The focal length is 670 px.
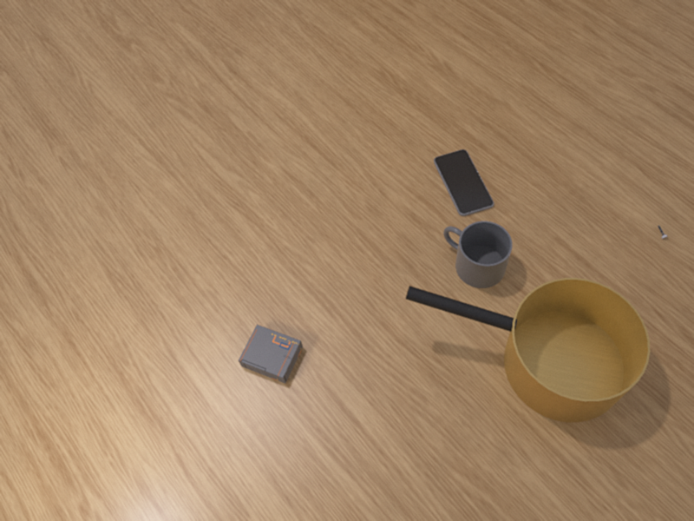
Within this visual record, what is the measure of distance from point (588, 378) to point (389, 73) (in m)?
0.762

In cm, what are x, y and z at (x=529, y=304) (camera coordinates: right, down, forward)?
(29.5, 7.1, 107.9)

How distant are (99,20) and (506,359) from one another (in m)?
1.238

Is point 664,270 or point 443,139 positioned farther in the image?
point 443,139

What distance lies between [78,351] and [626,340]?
0.924 m

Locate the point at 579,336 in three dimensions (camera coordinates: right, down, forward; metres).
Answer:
(0.389, 0.127, 1.118)

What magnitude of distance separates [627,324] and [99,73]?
48.04 inches

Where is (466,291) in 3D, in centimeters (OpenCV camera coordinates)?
(21.0, 5.4, 117.8)

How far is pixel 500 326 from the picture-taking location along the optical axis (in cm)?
102.3

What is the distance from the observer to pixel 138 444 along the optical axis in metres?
1.082

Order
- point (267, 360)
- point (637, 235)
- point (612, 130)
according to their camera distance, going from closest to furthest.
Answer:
point (267, 360), point (637, 235), point (612, 130)

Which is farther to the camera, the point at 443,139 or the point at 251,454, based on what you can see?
the point at 443,139

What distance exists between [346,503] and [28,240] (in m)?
0.790

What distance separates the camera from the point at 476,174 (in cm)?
129.1

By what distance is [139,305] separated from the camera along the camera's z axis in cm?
120.8

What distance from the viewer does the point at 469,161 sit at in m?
1.308

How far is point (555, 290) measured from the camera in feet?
3.530

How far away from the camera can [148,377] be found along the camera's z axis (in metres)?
1.138

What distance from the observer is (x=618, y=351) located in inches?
43.34

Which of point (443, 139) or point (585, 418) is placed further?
point (443, 139)

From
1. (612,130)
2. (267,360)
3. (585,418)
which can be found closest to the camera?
(585,418)

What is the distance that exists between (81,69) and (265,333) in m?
0.823

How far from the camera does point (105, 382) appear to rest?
1.138m
